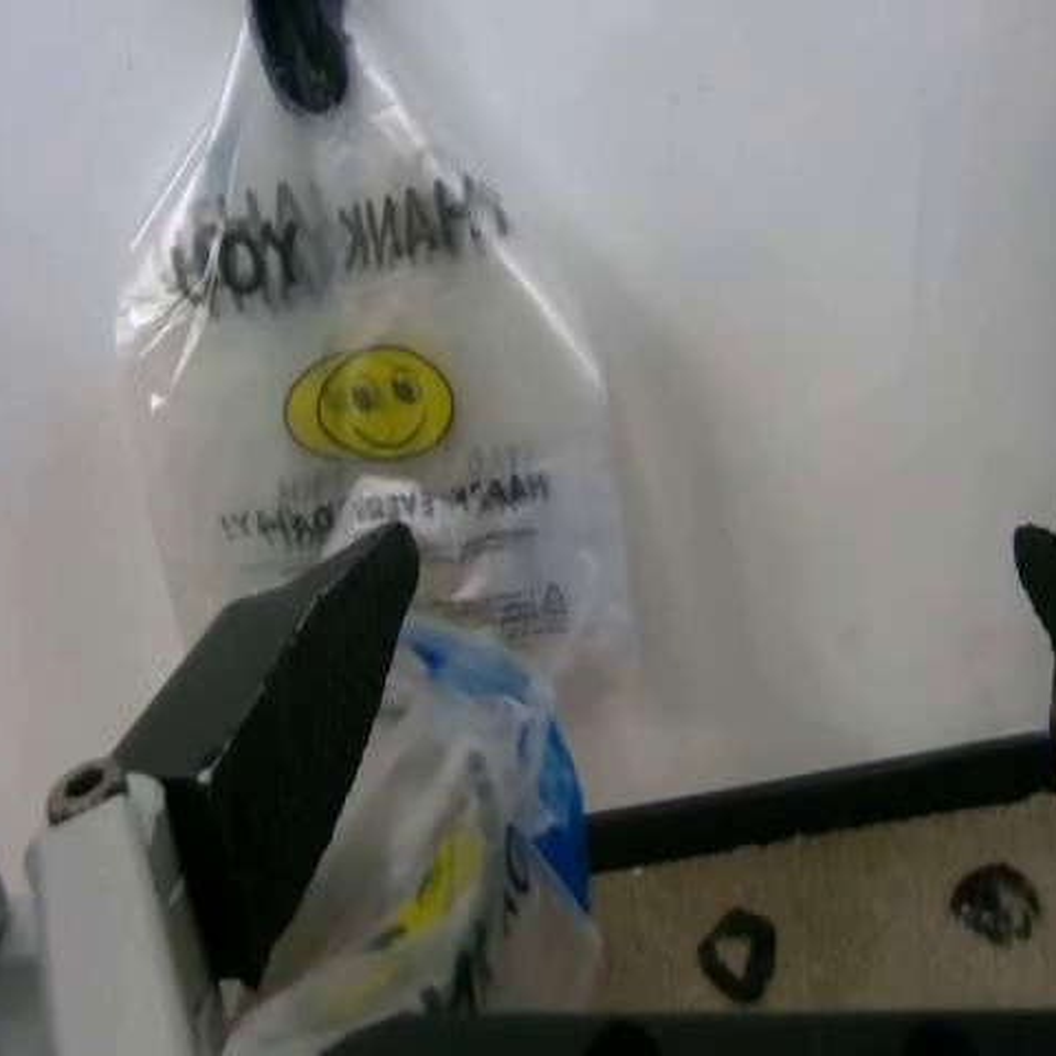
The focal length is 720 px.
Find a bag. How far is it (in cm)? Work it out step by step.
Pixel: (348, 353)
Edges: (128, 384), (579, 333)
Size in pixels = √((579 − 128)² + (384 − 333)²) = 454 px
Actual size ≈ 30.5 cm
Distance = focal length × actual size ÷ size in pixels = 720 × 30.5 ÷ 454 = 48.4 cm
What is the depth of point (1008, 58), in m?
0.47
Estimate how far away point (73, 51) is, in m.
0.46
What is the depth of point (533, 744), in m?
0.41
